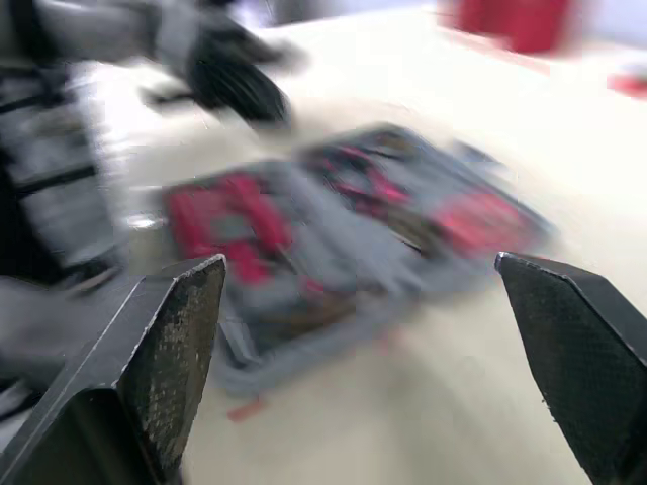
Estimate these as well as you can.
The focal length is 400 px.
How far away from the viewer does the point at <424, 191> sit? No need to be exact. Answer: 31 centimetres.
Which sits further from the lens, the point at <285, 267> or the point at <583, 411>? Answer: The point at <285, 267>.
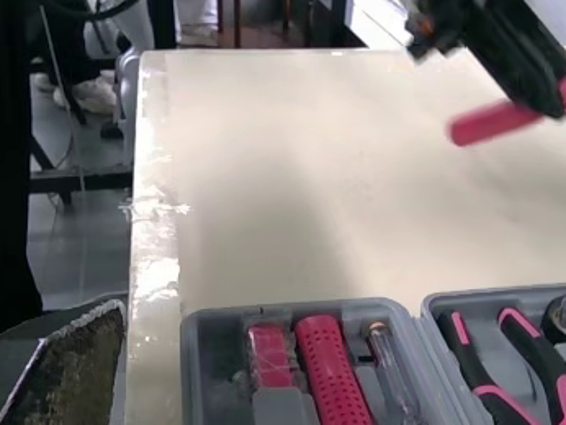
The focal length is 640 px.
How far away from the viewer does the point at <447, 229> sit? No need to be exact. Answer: 43 centimetres.
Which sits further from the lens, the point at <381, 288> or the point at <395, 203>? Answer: The point at <395, 203>.
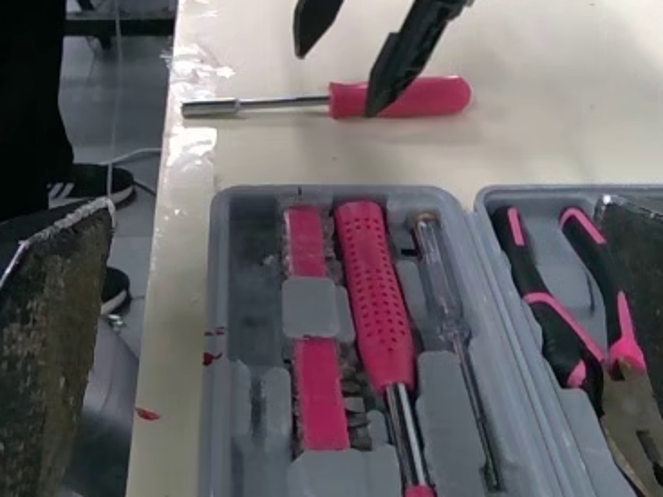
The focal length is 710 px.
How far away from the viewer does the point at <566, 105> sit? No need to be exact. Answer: 44 centimetres.
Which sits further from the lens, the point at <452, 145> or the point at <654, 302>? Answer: The point at <452, 145>.
